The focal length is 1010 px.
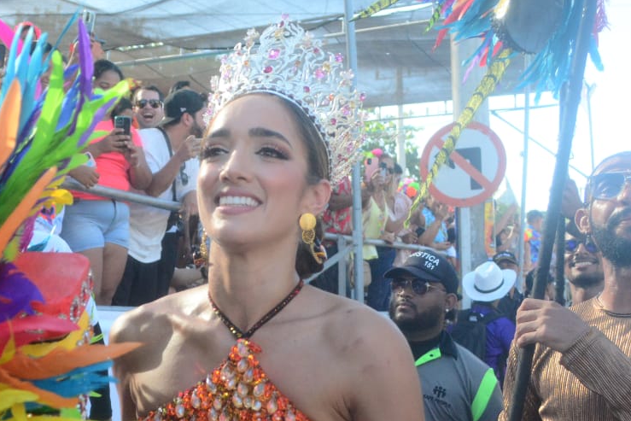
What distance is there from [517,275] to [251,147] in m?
7.37

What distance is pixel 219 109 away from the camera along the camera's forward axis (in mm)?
2288

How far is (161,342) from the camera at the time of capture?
85.9 inches

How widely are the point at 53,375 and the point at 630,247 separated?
202cm

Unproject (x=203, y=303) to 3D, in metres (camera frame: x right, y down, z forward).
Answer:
(-0.25, 0.20, 2.22)

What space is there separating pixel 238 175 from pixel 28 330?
0.79 metres

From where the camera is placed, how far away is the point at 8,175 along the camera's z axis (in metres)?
1.39

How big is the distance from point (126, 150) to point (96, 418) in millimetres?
3149

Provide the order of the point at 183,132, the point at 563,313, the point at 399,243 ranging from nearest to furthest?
the point at 563,313 → the point at 183,132 → the point at 399,243

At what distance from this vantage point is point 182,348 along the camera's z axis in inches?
84.2

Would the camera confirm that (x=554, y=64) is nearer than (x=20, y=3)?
Yes

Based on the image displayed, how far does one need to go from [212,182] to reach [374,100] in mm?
11534

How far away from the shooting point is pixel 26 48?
5.21 ft

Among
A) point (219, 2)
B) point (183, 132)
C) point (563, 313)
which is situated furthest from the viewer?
point (219, 2)

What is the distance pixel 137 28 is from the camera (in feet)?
34.1

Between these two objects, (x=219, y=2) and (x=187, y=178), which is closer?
(x=187, y=178)

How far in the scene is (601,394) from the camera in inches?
101

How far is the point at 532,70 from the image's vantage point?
2.35 metres

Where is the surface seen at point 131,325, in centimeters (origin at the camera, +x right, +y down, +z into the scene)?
(-41, 26, 226)

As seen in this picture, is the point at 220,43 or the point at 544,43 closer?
the point at 544,43

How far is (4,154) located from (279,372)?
0.85m

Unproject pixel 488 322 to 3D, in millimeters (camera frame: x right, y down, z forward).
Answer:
(1320, 864, 7989)

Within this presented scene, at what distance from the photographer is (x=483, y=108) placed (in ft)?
25.6
